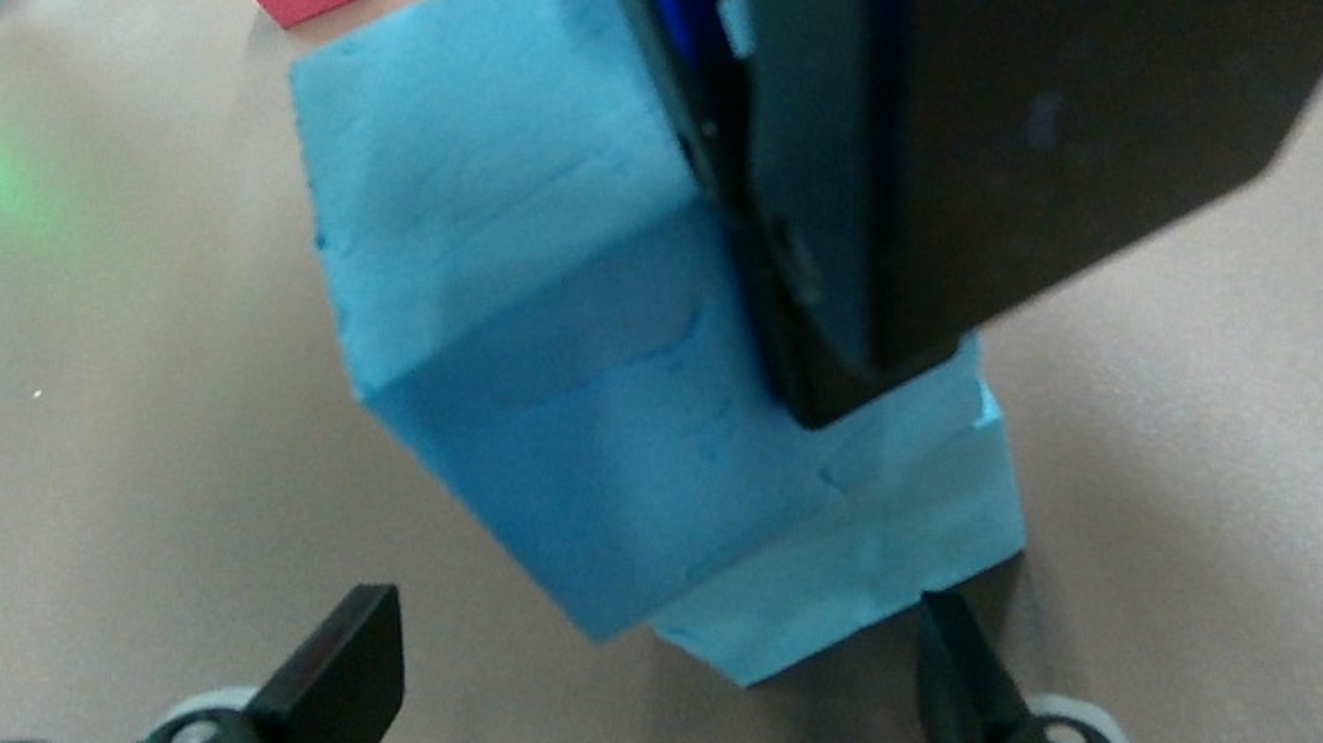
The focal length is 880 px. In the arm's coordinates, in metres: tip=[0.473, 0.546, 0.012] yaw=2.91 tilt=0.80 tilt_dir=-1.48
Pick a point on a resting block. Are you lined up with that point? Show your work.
Resting block: pixel (546, 332)
Spot straight below the gripper: (668, 609)
Offset right in the picture ≈ 0.025 m, ignoring height (the point only appears left of the landing spot because of the viewpoint)
Offset up in the picture ≈ -0.002 m
Picture right, in the arm's axes = (cos(yaw), sin(yaw)) = (cos(2.91), sin(2.91)) = (-0.973, 0.230)
Picture up, in the arm's axes = (-sin(yaw), cos(yaw)) = (-0.230, -0.973)
Move = offset right × picture right + offset up × picture up = 0.025 × (-0.973, 0.230) + (-0.002) × (-0.230, -0.973) = (-0.024, 0.008) m
Target = tip + move = (0.473, 0.546) + (-0.024, 0.008) = (0.449, 0.554) m
Length of the move = √((-0.024)² + 0.008²) = 0.025 m
Lined up (within 0.02 m)? 0.025 ≥ 0.02, so no
